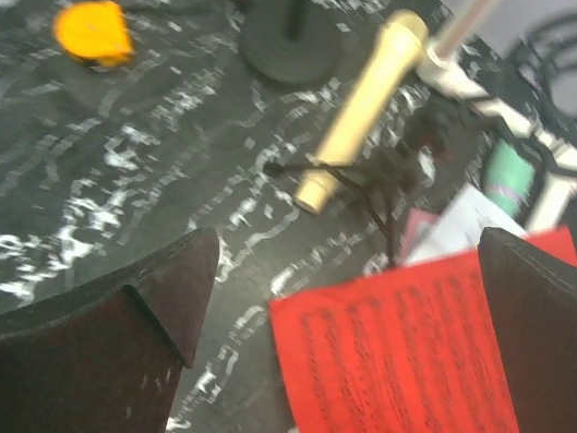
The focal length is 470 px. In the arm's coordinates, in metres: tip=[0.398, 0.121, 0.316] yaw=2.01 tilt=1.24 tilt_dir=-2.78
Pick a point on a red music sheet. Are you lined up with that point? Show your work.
Red music sheet: at (389, 357)
Where the gripper would land if it went straight down: (274, 308)
Gap right in the image: about 0.096 m
Gap up in the image: about -0.040 m
Image right, in the arm's axes = (cos(yaw), sin(yaw)) = (cos(2.01), sin(2.01)) = (-0.425, 0.905)
Image up, in the arm's axes = (-sin(yaw), cos(yaw)) = (-0.905, -0.425)
Move = gap right * image right + gap up * image up = 0.096 * (-0.425, 0.905) + (-0.040) * (-0.905, -0.425) = (-0.005, 0.104) m
Goal = tip + move = (0.398, 0.121) + (-0.005, 0.104) = (0.393, 0.225) m
Distance to move = sqrt((-0.005)^2 + 0.104^2) = 0.104 m
Lined up (within 0.02 m)? 0.104 >= 0.02, so no
